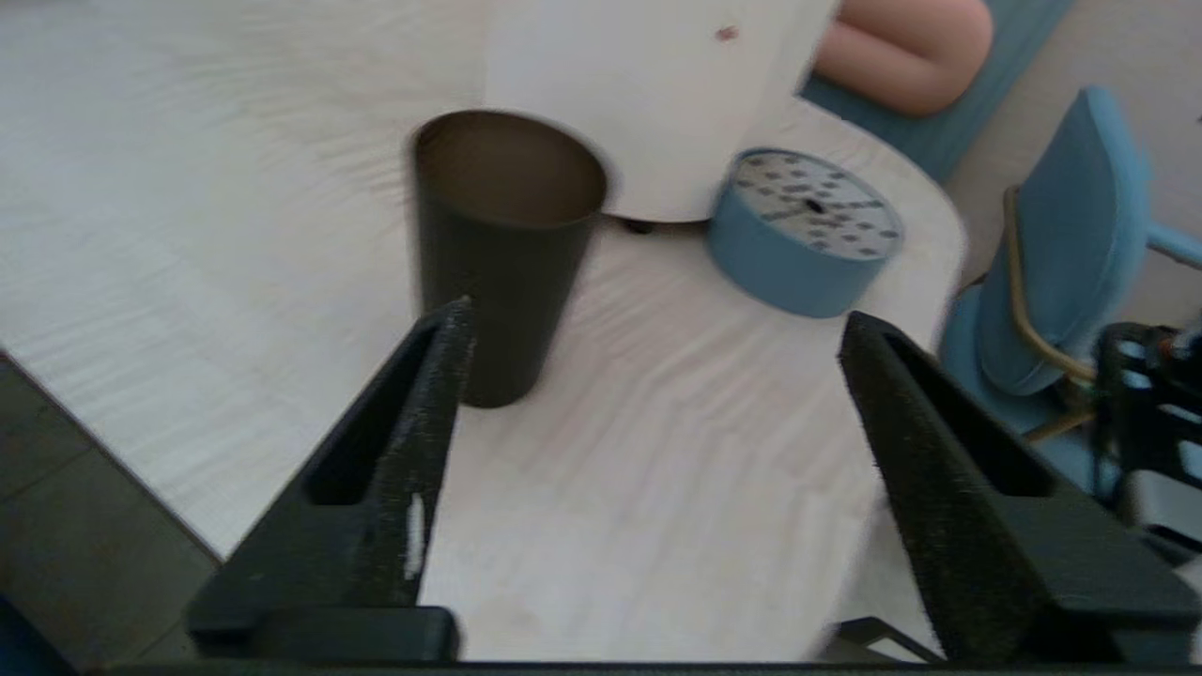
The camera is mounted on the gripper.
Operator: What is the true length of the dark cup, not its size in pixels? Report lengths in cm. Number only.
Robot: 12.7
Operator: How broad is the dark cup? Report lengths in cm. Number only.
Robot: 6.4
